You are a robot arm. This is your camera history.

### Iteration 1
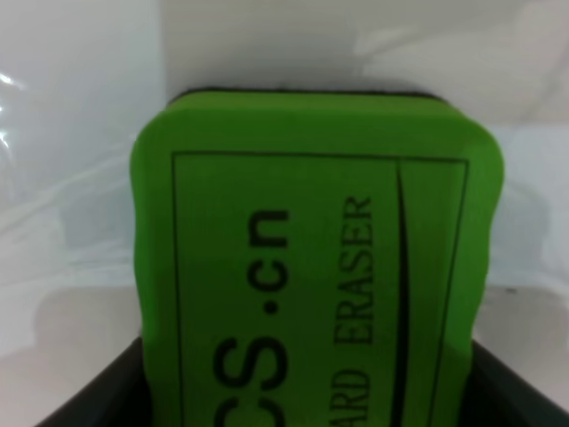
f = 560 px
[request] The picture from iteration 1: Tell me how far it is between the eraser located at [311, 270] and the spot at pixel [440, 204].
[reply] It's about 22 mm.

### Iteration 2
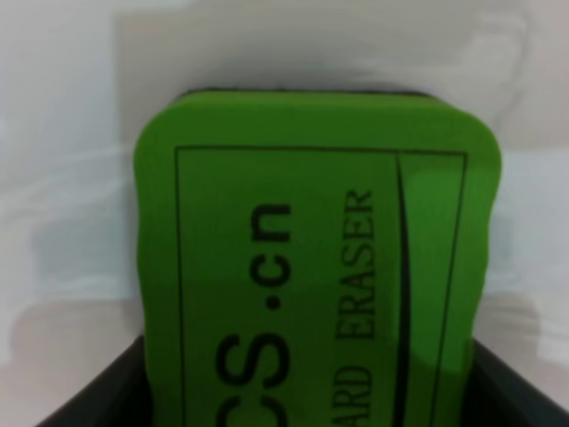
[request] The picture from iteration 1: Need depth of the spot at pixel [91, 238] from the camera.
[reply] 116 mm, roughly.

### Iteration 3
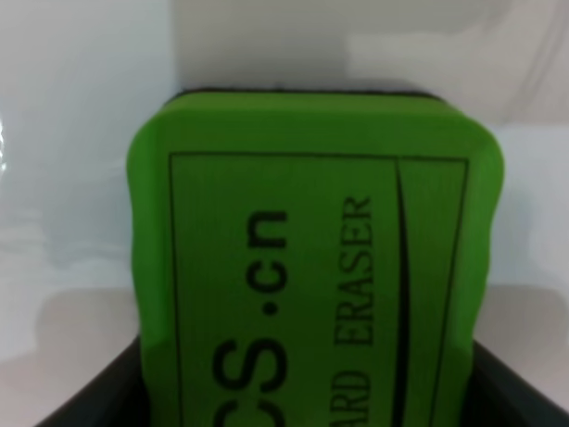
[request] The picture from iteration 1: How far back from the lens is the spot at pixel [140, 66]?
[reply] 101 mm, roughly.
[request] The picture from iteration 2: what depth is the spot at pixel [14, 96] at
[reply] It's roughly 103 mm from the lens.
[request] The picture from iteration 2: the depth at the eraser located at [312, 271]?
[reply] It's about 87 mm away.
